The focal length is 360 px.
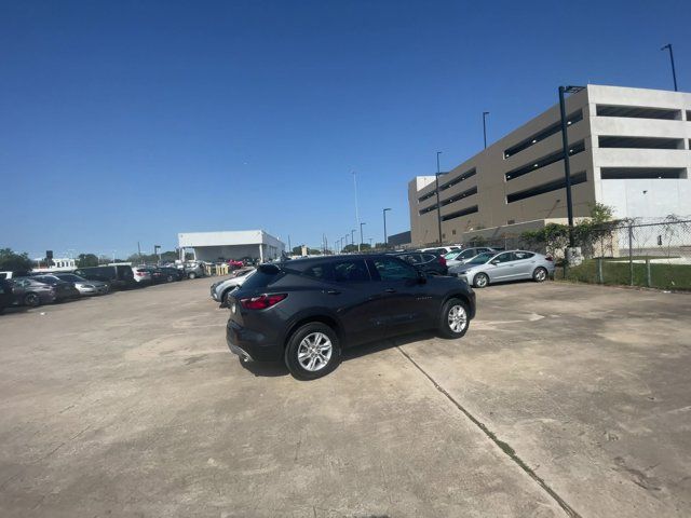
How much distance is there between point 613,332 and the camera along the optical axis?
6211mm

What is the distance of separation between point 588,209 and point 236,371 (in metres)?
38.3

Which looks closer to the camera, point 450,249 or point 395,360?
point 395,360

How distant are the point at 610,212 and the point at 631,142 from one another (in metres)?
10.9

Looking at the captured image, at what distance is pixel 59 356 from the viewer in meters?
7.14

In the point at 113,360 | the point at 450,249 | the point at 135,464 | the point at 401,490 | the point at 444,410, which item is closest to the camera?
the point at 401,490

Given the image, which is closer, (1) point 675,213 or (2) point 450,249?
(2) point 450,249

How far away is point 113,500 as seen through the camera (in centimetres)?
271

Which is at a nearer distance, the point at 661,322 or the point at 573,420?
the point at 573,420

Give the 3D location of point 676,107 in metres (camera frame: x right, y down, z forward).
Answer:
(33.65, -15.43, 36.53)

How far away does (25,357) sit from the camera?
721 centimetres

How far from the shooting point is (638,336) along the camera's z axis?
234 inches

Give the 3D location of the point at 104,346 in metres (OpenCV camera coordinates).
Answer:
(-5.19, 1.89, 7.72)

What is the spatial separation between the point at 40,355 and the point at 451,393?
812 cm

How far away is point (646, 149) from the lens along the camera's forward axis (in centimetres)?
3491

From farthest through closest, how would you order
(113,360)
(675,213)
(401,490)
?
(675,213) > (113,360) > (401,490)

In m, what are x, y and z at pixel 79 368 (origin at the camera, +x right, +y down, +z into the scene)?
(-4.61, 1.90, 6.23)

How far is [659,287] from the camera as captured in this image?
1063 centimetres

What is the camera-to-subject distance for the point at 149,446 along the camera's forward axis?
3.44m

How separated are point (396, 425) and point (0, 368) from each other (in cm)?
744

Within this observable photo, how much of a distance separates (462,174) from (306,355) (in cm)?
6509

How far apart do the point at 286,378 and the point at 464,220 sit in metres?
61.3

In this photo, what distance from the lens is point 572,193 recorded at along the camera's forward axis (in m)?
37.2
